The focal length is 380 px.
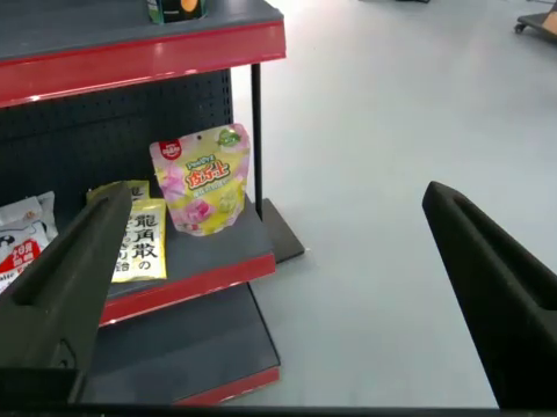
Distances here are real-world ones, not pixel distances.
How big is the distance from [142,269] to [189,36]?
0.419 meters

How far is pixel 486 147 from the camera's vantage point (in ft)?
6.105

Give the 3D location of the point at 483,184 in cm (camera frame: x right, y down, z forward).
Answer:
(86.4, -10.0, 169.6)

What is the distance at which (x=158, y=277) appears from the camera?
656 millimetres

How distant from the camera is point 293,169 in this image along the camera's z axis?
163.7 centimetres

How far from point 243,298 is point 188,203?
507 millimetres

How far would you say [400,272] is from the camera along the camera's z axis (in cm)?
134.2

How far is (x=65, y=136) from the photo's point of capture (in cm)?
71.9

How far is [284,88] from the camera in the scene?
2.016 metres

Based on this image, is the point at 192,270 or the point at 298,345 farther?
the point at 298,345

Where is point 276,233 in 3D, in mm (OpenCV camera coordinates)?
(-7, 90, 1367)

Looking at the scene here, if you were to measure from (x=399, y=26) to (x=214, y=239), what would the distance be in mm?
2426

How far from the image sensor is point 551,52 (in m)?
2.493

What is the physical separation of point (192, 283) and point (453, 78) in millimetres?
2082

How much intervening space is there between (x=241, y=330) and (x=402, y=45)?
82.96 inches

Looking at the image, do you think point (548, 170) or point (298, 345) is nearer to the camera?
point (298, 345)

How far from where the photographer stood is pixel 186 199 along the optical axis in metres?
0.677

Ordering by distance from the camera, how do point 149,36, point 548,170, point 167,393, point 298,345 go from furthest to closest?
point 548,170 → point 298,345 → point 167,393 → point 149,36

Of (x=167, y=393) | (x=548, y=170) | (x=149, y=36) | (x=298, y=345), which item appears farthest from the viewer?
(x=548, y=170)

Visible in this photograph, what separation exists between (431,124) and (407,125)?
120 millimetres

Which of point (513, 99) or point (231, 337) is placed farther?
point (513, 99)

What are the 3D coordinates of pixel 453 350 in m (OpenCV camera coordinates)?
(0.512, 0.420, 1.171)

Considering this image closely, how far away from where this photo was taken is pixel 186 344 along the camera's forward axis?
39.49 inches
